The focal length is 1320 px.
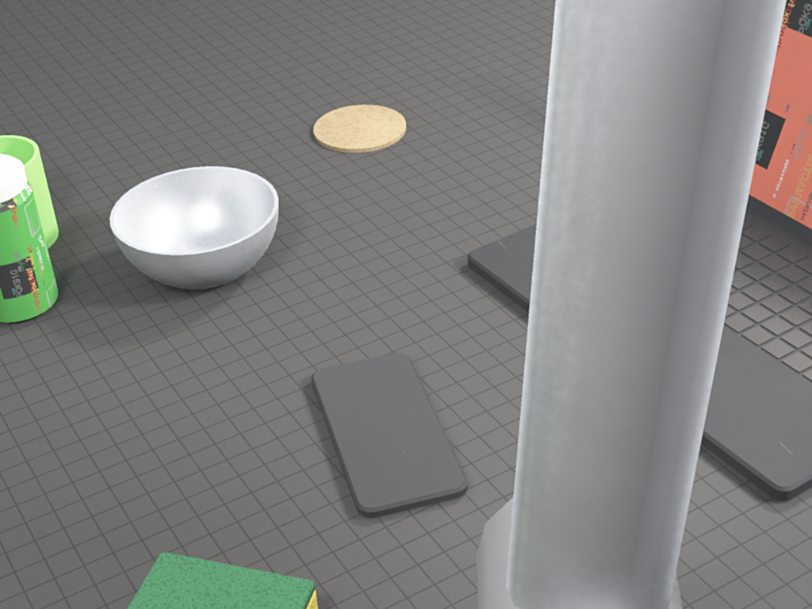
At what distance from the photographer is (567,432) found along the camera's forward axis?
1.677 feet

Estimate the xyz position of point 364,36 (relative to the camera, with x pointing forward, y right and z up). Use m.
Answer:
(1.414, -0.045, 0.288)

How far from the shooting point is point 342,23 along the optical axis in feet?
4.740

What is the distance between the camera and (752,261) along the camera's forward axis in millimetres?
1009

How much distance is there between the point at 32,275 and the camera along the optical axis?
994mm

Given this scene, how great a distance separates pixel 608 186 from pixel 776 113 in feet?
2.142

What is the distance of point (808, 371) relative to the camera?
2.947 feet

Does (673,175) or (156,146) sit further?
(156,146)

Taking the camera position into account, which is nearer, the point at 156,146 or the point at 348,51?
the point at 156,146

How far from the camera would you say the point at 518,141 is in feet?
3.962

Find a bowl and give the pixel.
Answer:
[197, 225]

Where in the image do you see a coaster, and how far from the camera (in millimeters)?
(359, 128), 1235 millimeters

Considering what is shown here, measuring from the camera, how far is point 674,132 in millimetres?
426

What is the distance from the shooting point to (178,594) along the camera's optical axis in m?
0.739

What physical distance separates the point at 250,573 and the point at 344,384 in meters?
0.202

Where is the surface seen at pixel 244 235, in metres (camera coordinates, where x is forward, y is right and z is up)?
(1.080, -0.132, 0.057)

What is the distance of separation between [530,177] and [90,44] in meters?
0.558

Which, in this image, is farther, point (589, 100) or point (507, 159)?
point (507, 159)

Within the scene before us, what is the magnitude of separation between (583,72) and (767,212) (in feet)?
2.204
